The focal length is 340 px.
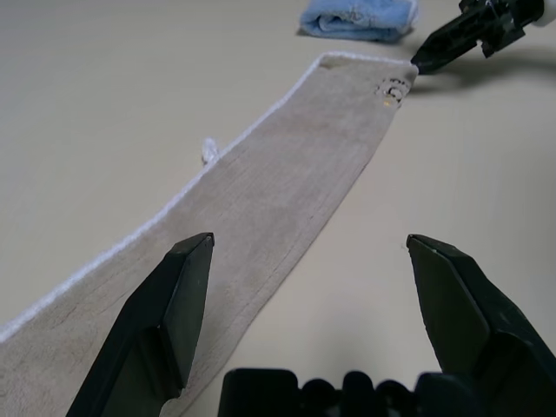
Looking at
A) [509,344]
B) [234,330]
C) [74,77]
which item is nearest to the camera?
[509,344]

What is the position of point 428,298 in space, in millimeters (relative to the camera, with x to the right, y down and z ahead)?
(45, 25, 102)

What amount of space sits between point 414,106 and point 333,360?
0.973 ft

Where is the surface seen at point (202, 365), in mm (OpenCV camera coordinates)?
(-41, 83, 188)

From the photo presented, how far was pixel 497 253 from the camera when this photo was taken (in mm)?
235

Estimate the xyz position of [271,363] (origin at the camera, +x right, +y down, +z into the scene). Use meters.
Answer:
(-0.004, 0.083, 0.190)

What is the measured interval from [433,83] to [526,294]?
11.27 inches

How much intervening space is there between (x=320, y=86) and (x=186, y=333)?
0.380 metres

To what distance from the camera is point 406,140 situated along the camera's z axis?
13.03 inches

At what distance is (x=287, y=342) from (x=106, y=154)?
25.6 cm

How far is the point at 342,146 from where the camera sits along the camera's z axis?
1.062 ft

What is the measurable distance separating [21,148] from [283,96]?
0.923 ft

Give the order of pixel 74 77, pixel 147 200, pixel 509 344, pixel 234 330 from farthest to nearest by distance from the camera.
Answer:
pixel 74 77
pixel 147 200
pixel 234 330
pixel 509 344

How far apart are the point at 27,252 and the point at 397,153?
1.030ft

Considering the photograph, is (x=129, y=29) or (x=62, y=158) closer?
(x=62, y=158)

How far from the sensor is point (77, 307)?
21.7cm

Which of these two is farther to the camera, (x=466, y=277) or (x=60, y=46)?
(x=60, y=46)

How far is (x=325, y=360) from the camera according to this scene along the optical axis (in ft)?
0.623

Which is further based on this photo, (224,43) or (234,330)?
(224,43)

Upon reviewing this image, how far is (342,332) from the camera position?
20.1 centimetres

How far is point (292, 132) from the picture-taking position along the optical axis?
34.3 centimetres

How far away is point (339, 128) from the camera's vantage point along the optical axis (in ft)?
1.138

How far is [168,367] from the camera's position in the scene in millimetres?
79
